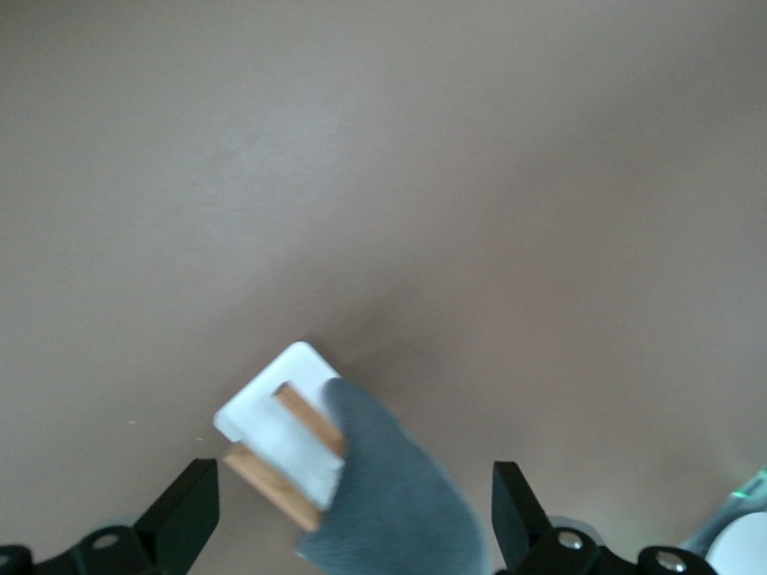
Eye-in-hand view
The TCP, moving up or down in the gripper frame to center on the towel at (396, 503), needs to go 105 millimeters down.
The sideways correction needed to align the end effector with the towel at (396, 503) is 16 millimeters to the right.
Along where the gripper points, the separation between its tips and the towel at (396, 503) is 163 millimeters.
